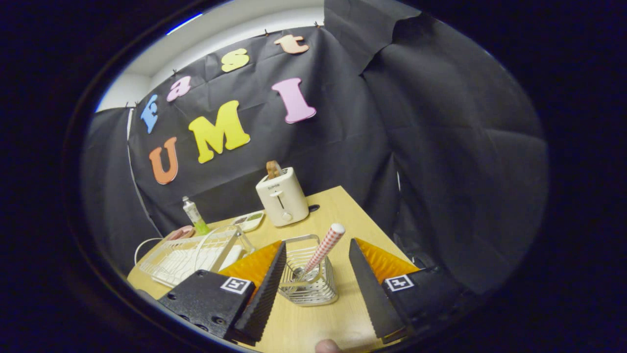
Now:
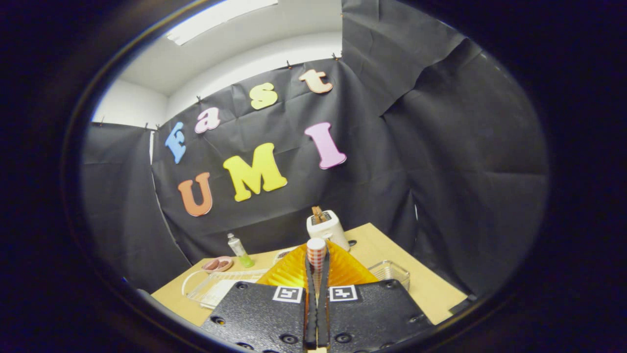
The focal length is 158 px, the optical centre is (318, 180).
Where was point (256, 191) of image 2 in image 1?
[219, 150]
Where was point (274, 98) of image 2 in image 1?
[245, 60]
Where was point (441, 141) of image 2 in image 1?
[426, 94]
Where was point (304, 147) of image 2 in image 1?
[270, 102]
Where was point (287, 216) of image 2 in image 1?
[248, 177]
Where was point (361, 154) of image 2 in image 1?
[334, 111]
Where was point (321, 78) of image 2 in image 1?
[298, 41]
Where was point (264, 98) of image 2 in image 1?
[235, 61]
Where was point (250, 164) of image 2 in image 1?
[213, 123]
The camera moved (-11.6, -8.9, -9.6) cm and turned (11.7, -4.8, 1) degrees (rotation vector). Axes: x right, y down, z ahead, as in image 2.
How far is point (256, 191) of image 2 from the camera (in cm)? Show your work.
Match in image 1: (219, 150)
Lens distortion: too large to triangulate
Estimated depth ≈ 88.0 cm
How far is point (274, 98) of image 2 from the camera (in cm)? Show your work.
Match in image 1: (245, 60)
Lens distortion: too large to triangulate
Estimated depth ≈ 92.4 cm
